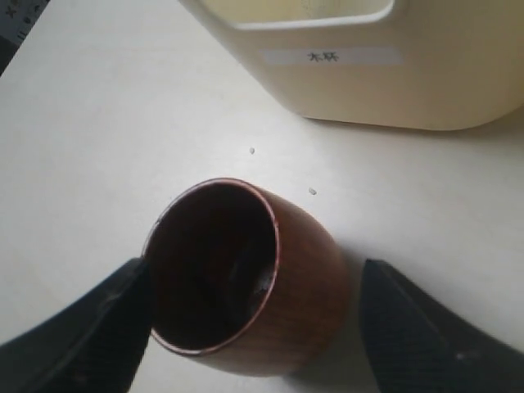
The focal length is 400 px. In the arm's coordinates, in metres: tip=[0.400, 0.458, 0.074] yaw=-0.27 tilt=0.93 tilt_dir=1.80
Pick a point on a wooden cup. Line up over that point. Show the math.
Wooden cup: pixel (250, 273)
Going straight down, the gripper lands at: (289, 295)
Offset right in the image ~ -0.051 m
Offset up in the image ~ 0.021 m
Image right, in the arm's axes = (cos(yaw), sin(yaw)) = (cos(-0.27), sin(-0.27)) = (0.964, -0.267)
Image up, in the arm's axes = (-sin(yaw), cos(yaw)) = (0.267, 0.964)
Move = offset right * image right + offset up * image up = -0.051 * (0.964, -0.267) + 0.021 * (0.267, 0.964) = (-0.044, 0.034) m
New position = tip + move = (0.400, 0.458) + (-0.044, 0.034) = (0.356, 0.492) m
Distance to move = sqrt((-0.044)**2 + 0.034**2) = 0.056 m
Lined up to begin with (within 0.02 m)? 0.056 >= 0.02, so no
